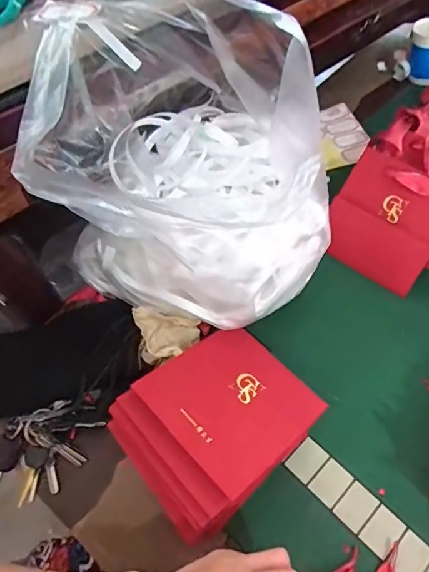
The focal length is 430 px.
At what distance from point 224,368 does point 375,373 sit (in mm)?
178

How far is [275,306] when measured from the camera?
17.30 inches

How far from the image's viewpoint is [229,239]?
0.420m

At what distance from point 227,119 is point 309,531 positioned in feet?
1.415

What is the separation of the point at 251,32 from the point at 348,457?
0.411 meters

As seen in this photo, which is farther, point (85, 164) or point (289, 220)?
point (289, 220)

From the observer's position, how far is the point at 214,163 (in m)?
0.446

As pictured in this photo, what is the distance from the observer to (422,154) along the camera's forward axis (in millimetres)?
521

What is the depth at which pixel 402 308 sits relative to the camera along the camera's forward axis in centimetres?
51.3

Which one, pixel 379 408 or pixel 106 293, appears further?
pixel 106 293

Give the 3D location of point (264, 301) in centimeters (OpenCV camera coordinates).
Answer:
(4.9, 1.6, 41.8)

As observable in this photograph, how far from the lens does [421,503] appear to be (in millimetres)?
396

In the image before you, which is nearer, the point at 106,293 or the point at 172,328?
the point at 172,328

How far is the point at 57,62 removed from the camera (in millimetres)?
367

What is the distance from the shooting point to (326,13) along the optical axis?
21.39 inches

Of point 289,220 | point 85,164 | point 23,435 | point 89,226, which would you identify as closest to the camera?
point 85,164

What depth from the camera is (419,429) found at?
0.441 m

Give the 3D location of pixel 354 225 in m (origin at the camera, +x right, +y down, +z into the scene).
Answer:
(0.178, -0.076, 0.541)

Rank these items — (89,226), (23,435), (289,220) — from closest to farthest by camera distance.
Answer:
(289,220) < (23,435) < (89,226)

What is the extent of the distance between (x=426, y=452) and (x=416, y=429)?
24 mm

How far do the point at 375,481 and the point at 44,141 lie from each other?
0.426 meters

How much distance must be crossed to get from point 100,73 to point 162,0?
0.085m

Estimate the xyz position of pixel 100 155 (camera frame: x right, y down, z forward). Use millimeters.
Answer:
(-94, -109, 375)
